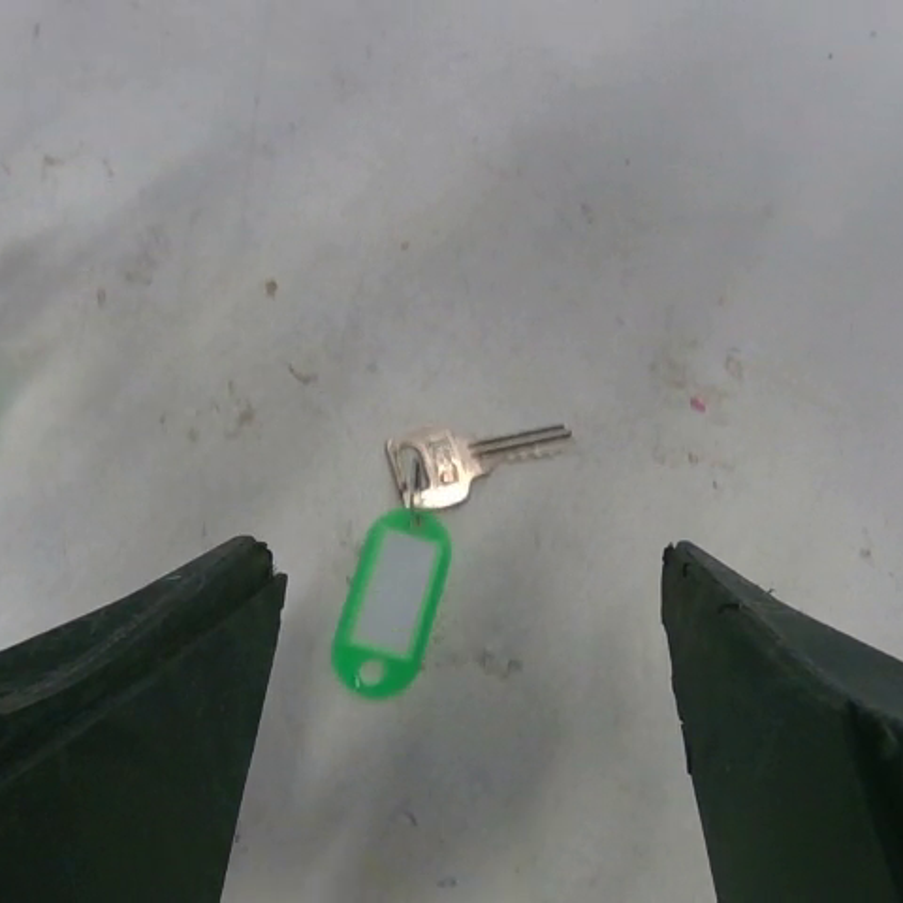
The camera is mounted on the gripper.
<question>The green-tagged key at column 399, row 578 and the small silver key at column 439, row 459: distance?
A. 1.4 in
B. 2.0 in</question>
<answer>A</answer>
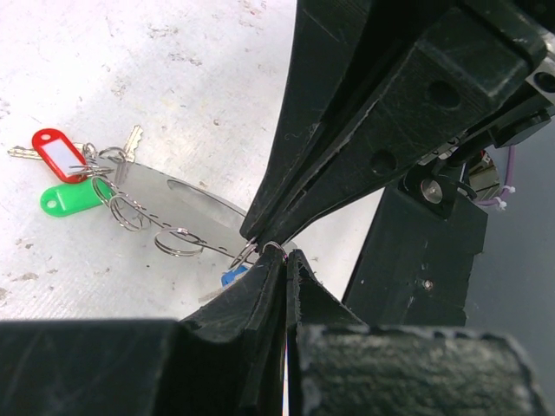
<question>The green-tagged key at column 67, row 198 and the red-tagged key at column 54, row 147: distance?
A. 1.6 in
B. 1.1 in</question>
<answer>A</answer>
